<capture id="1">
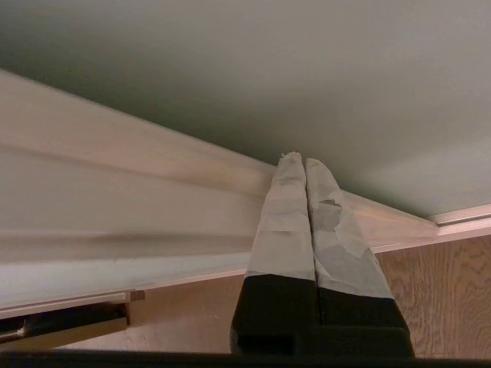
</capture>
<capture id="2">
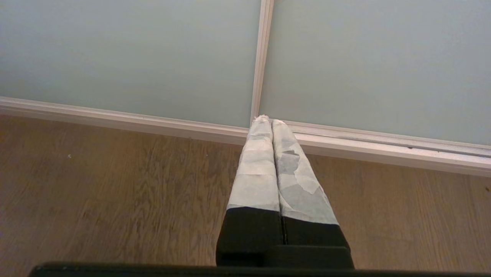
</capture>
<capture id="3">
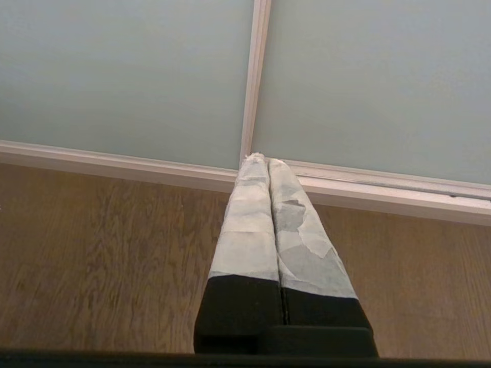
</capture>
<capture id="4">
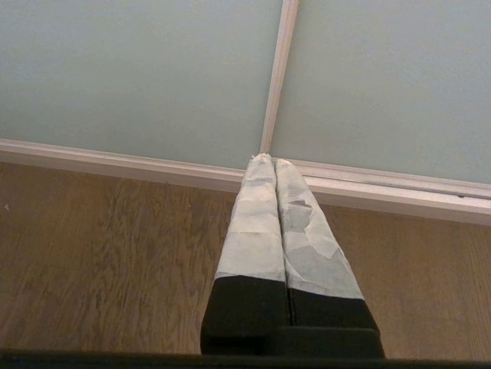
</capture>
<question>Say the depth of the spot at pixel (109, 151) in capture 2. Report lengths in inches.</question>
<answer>28.8 in</answer>
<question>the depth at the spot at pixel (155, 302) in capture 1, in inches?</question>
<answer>45.5 in</answer>
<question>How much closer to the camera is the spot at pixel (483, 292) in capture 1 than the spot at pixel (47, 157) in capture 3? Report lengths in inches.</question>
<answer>5.3 in</answer>
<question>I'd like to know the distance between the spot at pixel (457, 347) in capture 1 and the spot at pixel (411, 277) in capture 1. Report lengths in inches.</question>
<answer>6.0 in</answer>
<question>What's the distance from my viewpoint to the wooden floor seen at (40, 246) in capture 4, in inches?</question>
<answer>26.7 in</answer>
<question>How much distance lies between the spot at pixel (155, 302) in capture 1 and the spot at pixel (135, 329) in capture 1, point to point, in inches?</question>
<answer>5.6 in</answer>
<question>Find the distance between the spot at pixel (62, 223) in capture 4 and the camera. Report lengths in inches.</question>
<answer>27.9 in</answer>
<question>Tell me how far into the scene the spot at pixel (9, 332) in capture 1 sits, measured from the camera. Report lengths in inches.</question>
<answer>39.3 in</answer>
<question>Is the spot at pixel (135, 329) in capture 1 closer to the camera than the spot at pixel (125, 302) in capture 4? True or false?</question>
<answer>false</answer>
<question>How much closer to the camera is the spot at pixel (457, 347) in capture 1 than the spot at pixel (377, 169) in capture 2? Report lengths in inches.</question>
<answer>4.1 in</answer>
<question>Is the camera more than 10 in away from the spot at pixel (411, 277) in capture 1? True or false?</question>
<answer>true</answer>
